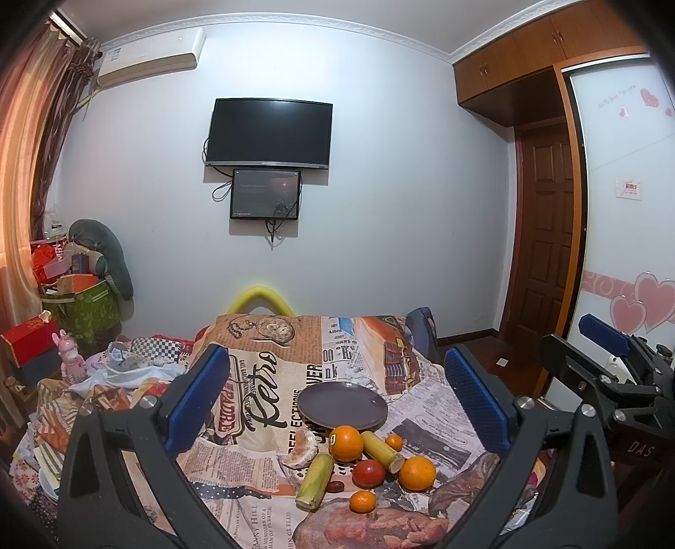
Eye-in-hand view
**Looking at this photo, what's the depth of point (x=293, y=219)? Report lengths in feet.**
4.7 feet

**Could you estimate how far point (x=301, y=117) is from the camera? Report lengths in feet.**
4.4 feet

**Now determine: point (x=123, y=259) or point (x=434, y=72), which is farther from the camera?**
point (x=434, y=72)

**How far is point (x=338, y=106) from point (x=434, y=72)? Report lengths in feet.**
3.1 feet

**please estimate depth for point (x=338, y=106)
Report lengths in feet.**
4.7 feet

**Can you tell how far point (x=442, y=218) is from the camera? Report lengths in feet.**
5.8 feet

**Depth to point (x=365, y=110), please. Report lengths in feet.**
4.8 feet

